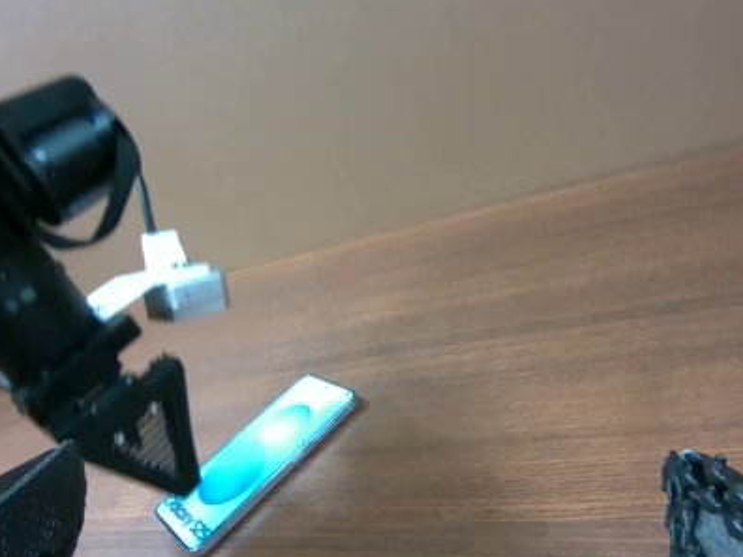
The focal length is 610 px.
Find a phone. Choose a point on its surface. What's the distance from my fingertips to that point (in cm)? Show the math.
Where the fingertips would meet: at (377, 480), depth ≈ 9.5 cm
Phone: at (306, 411), depth ≈ 43.4 cm
Forward = object depth − fingertip depth = 43.4 − 9.5 = 33.9 cm
Right of the fingertips ≈ -5.1 cm
Down from the fingertips ≈ 7.6 cm
Total distance = √(forward² + right² + down²) = √(33.9² + (-5.1)² + 7.6²) = 35.1 cm
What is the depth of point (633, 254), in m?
0.455
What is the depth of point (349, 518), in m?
0.341
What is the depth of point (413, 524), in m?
0.319
